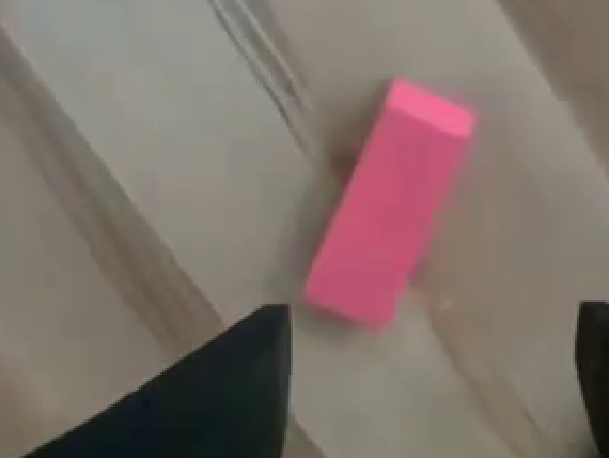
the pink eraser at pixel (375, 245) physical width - 2 centimetres
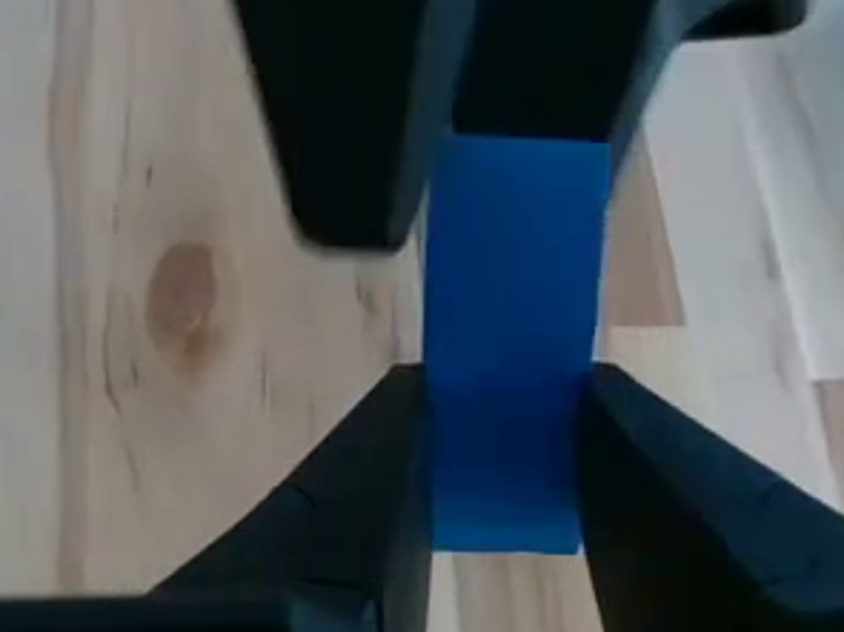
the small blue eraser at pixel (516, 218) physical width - 2 centimetres
